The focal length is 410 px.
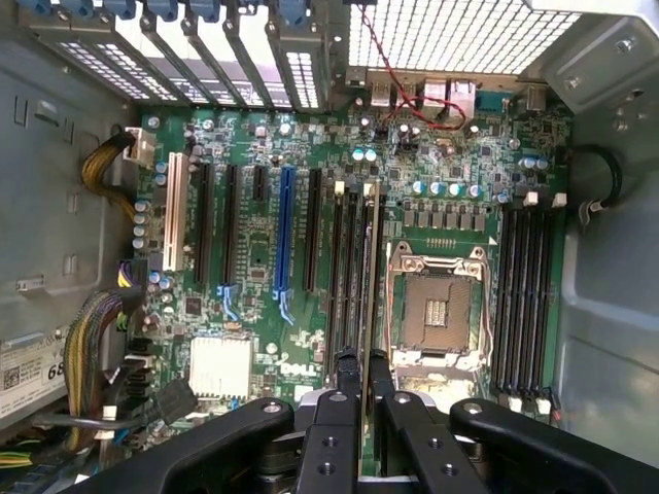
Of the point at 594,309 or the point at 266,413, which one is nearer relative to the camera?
the point at 266,413

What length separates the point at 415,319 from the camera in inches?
11.81

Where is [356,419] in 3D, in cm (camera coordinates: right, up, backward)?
(0.7, -4.2, -10.1)

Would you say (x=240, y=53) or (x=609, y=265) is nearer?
(x=240, y=53)

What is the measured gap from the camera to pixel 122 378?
0.277 m

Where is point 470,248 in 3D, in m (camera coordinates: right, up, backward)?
(0.105, 0.002, -0.300)

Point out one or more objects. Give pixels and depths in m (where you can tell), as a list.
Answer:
- ram [370,268]
- empty processor socket [438,309]: 0.299 m

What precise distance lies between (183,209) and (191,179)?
2.3cm

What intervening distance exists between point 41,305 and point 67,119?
4.28 inches

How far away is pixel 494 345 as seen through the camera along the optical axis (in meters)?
0.297

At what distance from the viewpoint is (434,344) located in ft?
0.982

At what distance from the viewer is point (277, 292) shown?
0.961 ft

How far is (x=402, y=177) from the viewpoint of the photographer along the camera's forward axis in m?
0.301

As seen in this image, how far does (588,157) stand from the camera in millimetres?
274

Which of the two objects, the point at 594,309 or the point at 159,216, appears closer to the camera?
the point at 594,309

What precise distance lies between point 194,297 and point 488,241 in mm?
224

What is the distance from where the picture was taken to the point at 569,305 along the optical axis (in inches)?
11.32

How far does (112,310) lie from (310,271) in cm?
12.9
